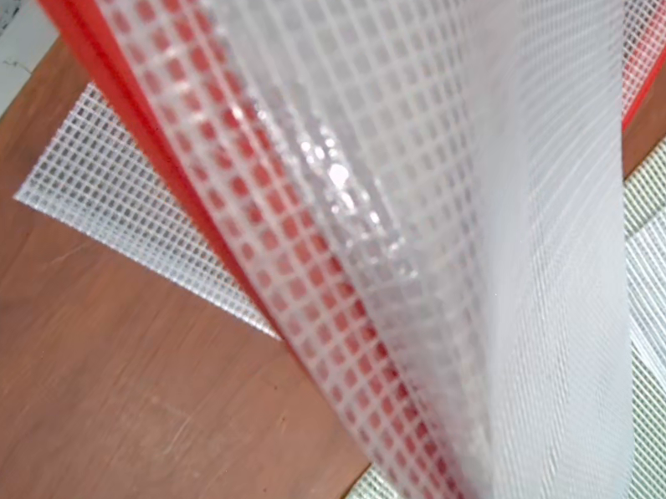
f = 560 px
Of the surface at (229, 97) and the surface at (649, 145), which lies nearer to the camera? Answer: Going with the surface at (229, 97).
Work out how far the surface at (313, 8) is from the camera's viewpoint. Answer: Its depth is about 6.8 centimetres.
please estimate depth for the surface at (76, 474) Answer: The surface at (76, 474) sits about 24.8 centimetres away.
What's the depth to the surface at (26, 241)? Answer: 23.5 centimetres, roughly.
